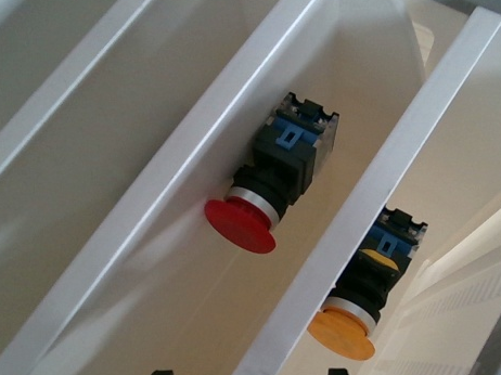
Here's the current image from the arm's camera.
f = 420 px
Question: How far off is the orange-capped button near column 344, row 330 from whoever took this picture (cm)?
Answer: 20.0cm.

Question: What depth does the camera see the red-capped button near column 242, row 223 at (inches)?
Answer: It's 7.6in away.

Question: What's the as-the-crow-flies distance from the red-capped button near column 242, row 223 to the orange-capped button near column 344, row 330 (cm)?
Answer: About 7.0cm, straight-line.

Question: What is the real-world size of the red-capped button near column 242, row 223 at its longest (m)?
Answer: My estimate is 0.037m.

